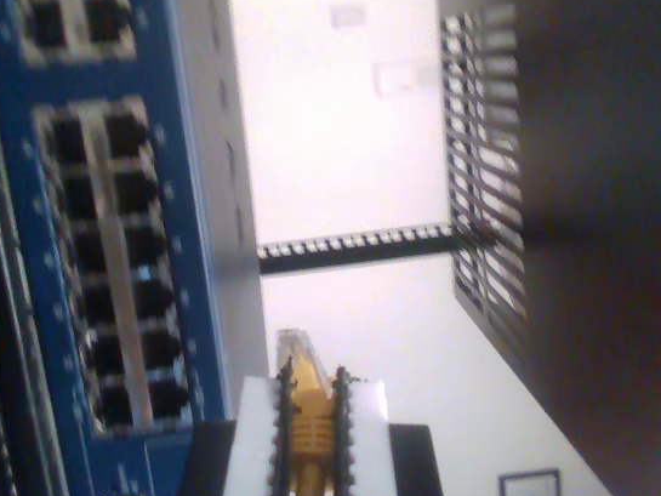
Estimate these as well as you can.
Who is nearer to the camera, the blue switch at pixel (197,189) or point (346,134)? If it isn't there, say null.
The blue switch at pixel (197,189)

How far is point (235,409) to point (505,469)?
About 10.3 ft

